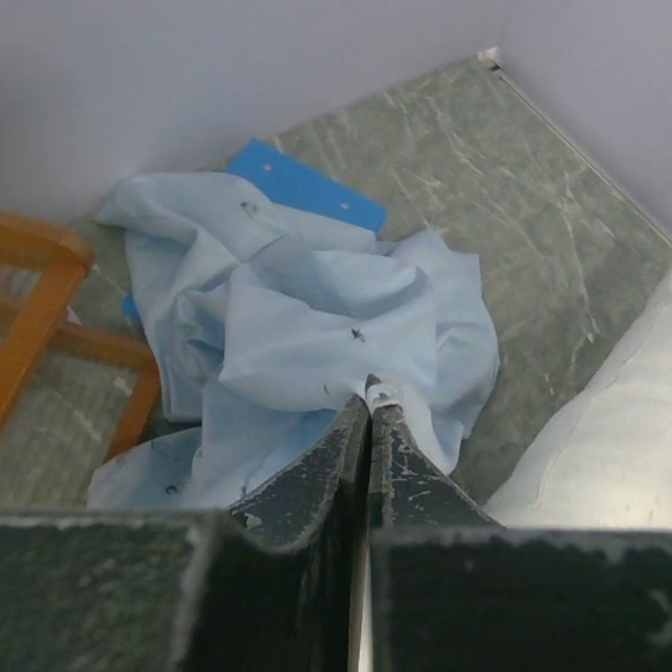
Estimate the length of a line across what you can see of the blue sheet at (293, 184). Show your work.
True span ≈ 16.2 cm
Edge pixels: (237, 154), (377, 230)
Apparent span = sqrt((377 - 237)^2 + (230 - 154)^2) = 159 px
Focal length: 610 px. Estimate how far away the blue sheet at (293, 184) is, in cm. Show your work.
Distance = focal length * true span / apparent span = 610 * 16.2 / 159 = 62.2 cm
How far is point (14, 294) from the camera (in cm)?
40.4
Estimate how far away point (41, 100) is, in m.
0.449
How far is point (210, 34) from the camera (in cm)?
50.5
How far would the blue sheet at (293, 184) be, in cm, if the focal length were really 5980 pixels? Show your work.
Distance = focal length * true span / apparent span = 5980 * 16.2 / 159 = 609.3 cm
